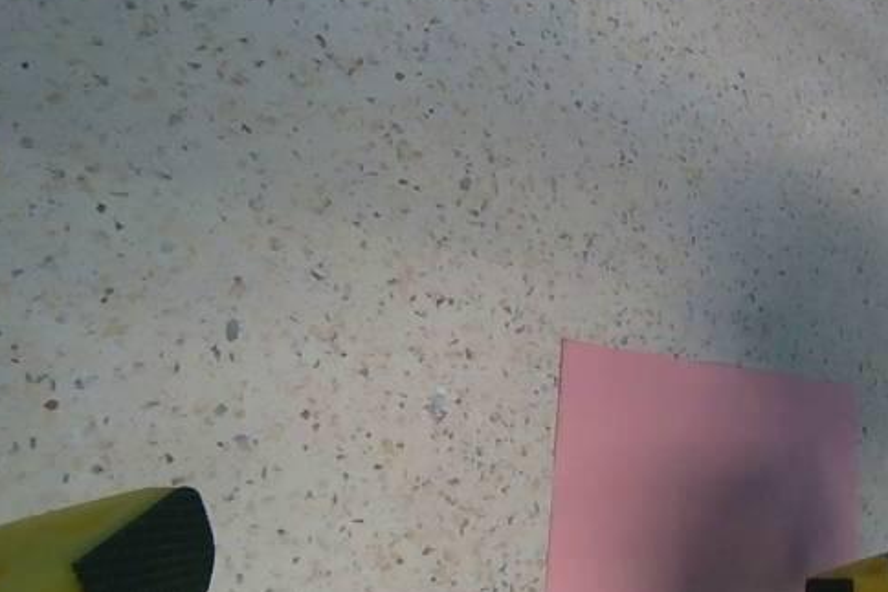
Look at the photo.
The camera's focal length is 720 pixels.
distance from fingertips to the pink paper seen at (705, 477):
211 millimetres.
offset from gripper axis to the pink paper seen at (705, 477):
Right: 63 millimetres; down: 134 millimetres.
